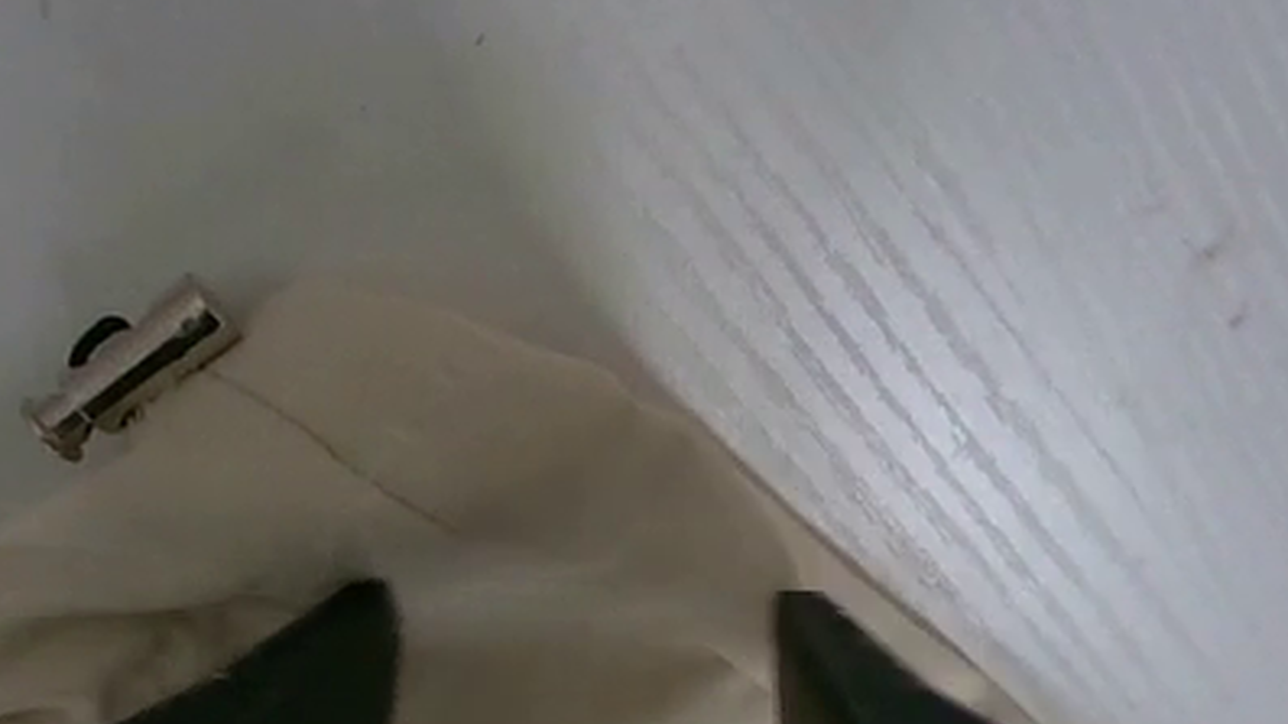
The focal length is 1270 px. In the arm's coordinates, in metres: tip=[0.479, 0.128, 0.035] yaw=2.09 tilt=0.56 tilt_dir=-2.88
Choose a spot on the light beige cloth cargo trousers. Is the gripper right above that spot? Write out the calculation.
Light beige cloth cargo trousers: at (546, 527)
Going straight down, the gripper lands at: (594, 591)
Offset right in the picture ≈ -0.005 m
Offset up in the picture ≈ 0.009 m
Picture right, in the arm's axes = (cos(yaw), sin(yaw)) = (cos(2.09), sin(2.09)) = (-0.496, 0.868)
Picture up, in the arm's axes = (-sin(yaw), cos(yaw)) = (-0.868, -0.496)
Move = offset right × picture right + offset up × picture up = -0.005 × (-0.496, 0.868) + 0.009 × (-0.868, -0.496) = (-0.005, -0.009) m
New position = tip + move = (0.479, 0.128) + (-0.005, -0.009) = (0.474, 0.119) m
Length of the move = √((-0.005)² + (-0.009)²) = 0.010 m
Lined up (within 0.02 m)? 0.010 < 0.02, so yes
